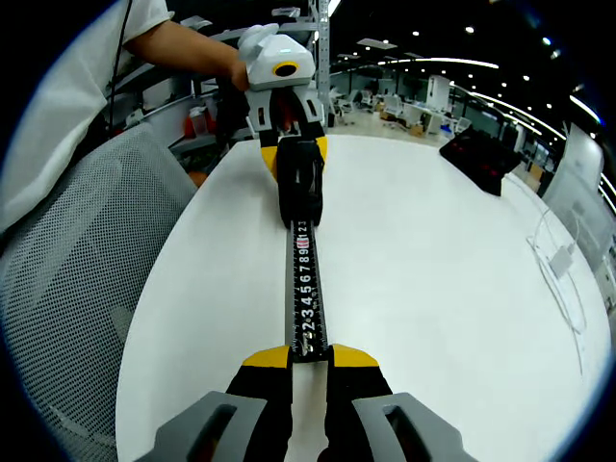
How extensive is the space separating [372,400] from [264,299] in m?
0.120

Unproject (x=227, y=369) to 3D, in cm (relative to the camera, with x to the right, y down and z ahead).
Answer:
(-5.8, 8.7, 11.3)

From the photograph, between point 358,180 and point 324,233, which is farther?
point 358,180

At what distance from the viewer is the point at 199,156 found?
3.695ft

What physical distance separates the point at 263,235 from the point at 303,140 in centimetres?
10.9

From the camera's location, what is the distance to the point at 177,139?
2.957 feet

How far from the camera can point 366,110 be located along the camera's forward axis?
3968 mm

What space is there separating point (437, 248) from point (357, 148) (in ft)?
1.038

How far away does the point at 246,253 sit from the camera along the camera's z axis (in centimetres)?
19.0

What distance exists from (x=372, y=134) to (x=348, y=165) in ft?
9.954

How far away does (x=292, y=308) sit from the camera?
137mm

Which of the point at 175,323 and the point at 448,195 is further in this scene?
the point at 448,195

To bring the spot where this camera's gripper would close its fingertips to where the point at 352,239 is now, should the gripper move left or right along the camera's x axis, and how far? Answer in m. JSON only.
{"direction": "right", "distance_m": 0.039}

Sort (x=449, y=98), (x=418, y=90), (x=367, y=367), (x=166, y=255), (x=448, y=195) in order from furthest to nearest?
(x=418, y=90) → (x=449, y=98) → (x=448, y=195) → (x=166, y=255) → (x=367, y=367)

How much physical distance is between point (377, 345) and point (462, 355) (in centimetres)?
7.9

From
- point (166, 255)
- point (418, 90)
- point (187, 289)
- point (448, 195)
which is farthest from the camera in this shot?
point (418, 90)

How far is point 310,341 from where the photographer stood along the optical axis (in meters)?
0.119

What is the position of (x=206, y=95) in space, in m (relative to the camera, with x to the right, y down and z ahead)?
(-0.633, -0.899, 0.870)

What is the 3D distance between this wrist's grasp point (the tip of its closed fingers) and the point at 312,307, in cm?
2.2

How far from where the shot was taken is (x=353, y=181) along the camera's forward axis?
0.296m

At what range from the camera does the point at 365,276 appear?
0.173m

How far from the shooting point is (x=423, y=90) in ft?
11.887

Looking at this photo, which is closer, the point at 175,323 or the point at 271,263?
the point at 175,323

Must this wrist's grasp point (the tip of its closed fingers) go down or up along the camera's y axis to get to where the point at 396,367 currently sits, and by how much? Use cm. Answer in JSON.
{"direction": "down", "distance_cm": 2.5}

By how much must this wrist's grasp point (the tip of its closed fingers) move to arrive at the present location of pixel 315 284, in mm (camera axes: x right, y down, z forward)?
(-1, -31, 27)

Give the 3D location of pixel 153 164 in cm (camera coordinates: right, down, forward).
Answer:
(-23.8, -12.1, 22.3)

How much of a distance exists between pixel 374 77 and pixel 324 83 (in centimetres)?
492.9
